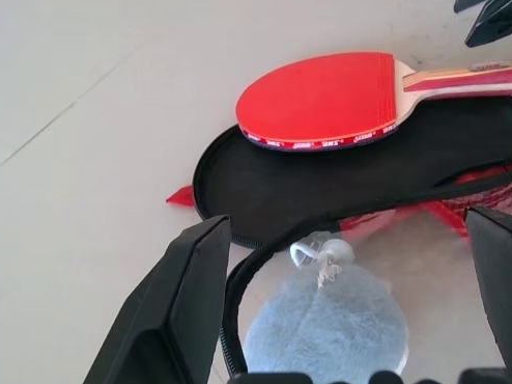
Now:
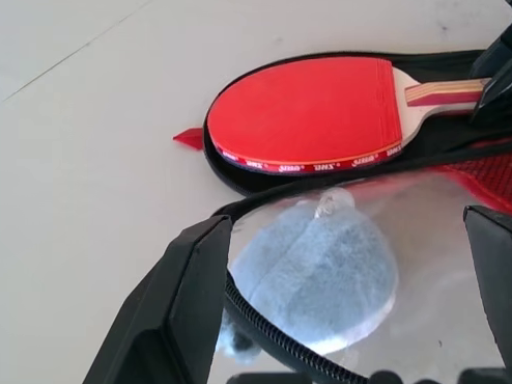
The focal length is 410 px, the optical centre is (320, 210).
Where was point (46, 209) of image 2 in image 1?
[41, 281]
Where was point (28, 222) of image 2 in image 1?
[24, 298]
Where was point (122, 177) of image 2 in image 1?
[116, 241]
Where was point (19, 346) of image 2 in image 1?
out of view
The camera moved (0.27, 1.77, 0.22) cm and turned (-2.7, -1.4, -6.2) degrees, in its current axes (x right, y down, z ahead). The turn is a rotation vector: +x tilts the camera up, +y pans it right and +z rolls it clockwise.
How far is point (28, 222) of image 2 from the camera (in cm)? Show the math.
Match in image 1: (24, 298)
Lens distortion: too large to triangulate
Estimated depth ≈ 30.1 cm
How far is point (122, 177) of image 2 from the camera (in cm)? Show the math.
Match in image 1: (116, 241)
Lens distortion: small
Corrected for the turn = (116, 241) rotated by (2.7, 1.4, 6.2) degrees = (127, 200)
Disparity in y = 200 - 177 = 23 px
Pixels from centre = 200 - 210 = -10 px
Depth = (focal length × move down - pixels from centre × move ahead) / disparity = (410 × 1.77 - (-10) × 0.22) / 23 = (725.7 - (-2.2)) / 23 = 727.9 / 23 = 31.6 cm
